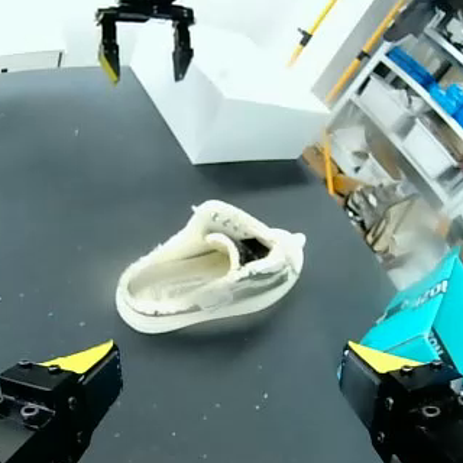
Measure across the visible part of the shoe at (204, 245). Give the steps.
Real span ≈ 12.4 cm
Edge pixels: (196, 207), (220, 317)
Apparent span = √((220 − 196)² + (317 − 207)²) = 113 px
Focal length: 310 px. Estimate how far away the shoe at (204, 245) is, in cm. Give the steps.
Depth = focal length × real span ÷ apparent span = 310 × 12.4 ÷ 113 = 34.0 cm
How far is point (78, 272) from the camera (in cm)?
31.8
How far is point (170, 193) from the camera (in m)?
0.450
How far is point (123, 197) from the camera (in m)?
0.407
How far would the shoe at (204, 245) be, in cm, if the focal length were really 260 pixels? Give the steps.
Depth = focal length × real span ÷ apparent span = 260 × 12.4 ÷ 113 = 28.5 cm
